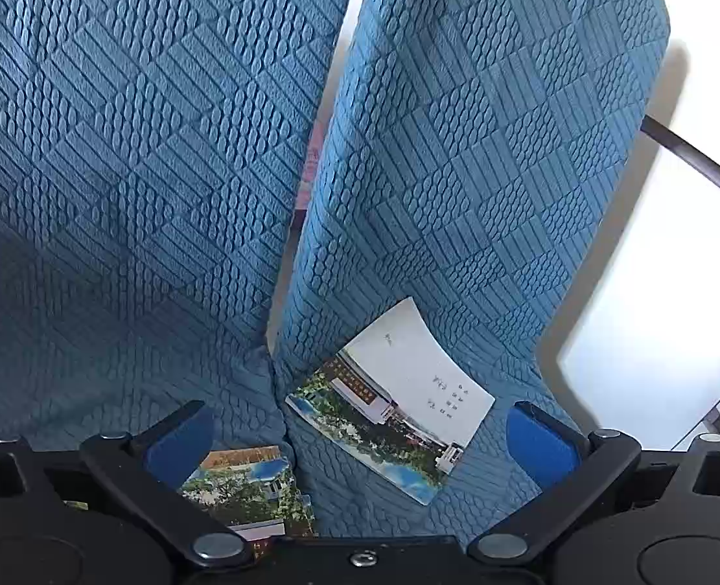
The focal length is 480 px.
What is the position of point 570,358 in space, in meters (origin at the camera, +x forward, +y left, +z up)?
(0.698, -0.324, -0.102)

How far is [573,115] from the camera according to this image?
44.8 cm

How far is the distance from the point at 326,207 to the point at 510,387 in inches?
13.27

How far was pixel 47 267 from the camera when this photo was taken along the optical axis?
389mm

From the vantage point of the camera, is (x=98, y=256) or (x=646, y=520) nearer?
(x=646, y=520)

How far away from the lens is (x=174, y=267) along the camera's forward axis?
442 millimetres

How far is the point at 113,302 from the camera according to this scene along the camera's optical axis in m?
0.434

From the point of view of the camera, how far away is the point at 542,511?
69 mm

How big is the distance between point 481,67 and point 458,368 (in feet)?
1.135

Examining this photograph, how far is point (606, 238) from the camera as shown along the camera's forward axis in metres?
0.635

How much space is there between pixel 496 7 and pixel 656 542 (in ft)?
1.396

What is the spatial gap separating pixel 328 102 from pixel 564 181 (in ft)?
0.900

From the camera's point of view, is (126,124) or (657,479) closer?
(657,479)

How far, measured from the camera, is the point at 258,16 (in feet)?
1.104

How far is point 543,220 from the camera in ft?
1.693

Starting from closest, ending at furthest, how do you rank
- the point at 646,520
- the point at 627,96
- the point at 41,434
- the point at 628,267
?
the point at 646,520 < the point at 41,434 < the point at 627,96 < the point at 628,267

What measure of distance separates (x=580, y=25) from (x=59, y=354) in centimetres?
60.6

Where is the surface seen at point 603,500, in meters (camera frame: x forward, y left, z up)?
(0.073, -0.043, -0.037)

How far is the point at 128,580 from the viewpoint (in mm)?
49

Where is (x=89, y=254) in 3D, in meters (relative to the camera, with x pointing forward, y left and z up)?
(0.402, 0.252, 0.034)

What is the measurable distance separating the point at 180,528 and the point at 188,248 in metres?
0.401

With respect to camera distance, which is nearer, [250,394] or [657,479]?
[657,479]

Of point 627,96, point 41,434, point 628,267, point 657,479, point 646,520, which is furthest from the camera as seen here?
point 628,267
